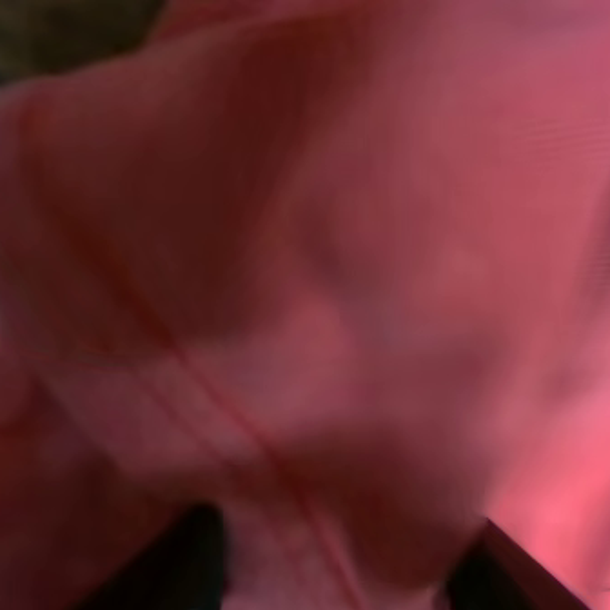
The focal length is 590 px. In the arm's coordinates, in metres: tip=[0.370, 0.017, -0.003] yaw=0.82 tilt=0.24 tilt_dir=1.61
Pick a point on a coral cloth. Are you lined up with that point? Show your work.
Coral cloth: at (434, 264)
Spot straight below the gripper: (335, 536)
Error right in the image ≈ 0.015 m
Error up in the image ≈ 0.043 m
Image right, in the arm's axes = (cos(yaw), sin(yaw)) = (cos(0.82), sin(0.82)) = (0.682, 0.731)
Image up, in the arm's axes = (-sin(yaw), cos(yaw)) = (-0.731, 0.682)
Move = error right × image right + error up × image up = 0.015 × (0.682, 0.731) + 0.043 × (-0.731, 0.682) = (-0.021, 0.040) m
Goal = tip + move = (0.370, 0.017) + (-0.021, 0.040) = (0.349, 0.057) m
Length of the move = √((-0.021)² + 0.040²) = 0.045 m
Lined up (within 0.02 m)? 0.045 ≥ 0.02, so no
